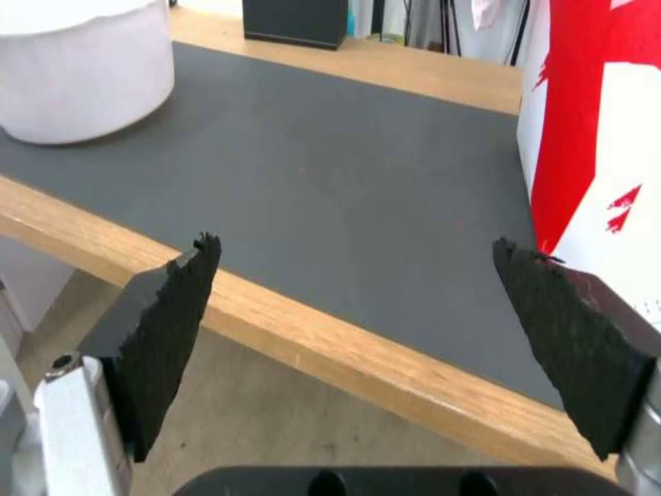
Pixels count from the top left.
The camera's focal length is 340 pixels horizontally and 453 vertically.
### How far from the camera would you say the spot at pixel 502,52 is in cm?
Around 249.9 cm

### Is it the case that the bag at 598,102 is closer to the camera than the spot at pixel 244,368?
Yes

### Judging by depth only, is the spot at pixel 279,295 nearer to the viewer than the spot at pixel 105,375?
No

